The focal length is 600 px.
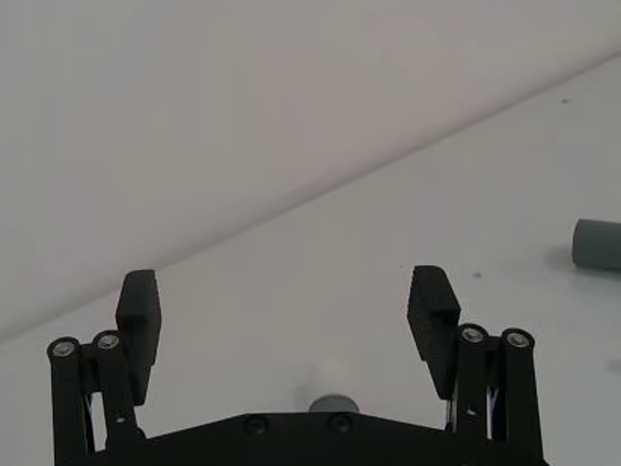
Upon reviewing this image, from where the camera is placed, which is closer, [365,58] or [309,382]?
[309,382]

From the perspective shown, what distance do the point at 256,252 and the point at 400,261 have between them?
120 millimetres

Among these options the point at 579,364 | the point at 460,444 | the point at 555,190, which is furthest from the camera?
the point at 555,190

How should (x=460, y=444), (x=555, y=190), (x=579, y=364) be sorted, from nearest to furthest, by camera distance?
(x=460, y=444)
(x=579, y=364)
(x=555, y=190)

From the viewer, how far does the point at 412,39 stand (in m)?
0.509

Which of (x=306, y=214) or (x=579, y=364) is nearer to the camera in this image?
(x=579, y=364)

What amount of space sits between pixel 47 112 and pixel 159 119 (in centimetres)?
7.9

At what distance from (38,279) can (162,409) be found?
0.162 metres

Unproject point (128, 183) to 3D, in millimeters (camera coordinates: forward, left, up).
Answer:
(445, 139, 38)

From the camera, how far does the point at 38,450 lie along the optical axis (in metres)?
0.364

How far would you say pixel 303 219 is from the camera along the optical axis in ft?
1.663

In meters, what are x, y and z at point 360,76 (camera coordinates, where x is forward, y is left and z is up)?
(0.502, -0.042, 0.132)

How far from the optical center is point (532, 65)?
604 millimetres

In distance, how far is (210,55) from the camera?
430 mm

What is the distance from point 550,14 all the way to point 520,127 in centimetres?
13.0

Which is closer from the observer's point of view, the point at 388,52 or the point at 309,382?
the point at 309,382

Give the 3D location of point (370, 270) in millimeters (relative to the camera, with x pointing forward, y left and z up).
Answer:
(430, -42, -27)

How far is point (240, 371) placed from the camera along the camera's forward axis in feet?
1.231

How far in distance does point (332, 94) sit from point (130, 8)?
18.1 cm

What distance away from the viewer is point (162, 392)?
0.376 metres

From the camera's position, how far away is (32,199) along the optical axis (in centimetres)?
41.4

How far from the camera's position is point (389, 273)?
0.423m

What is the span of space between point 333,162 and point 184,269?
0.533ft
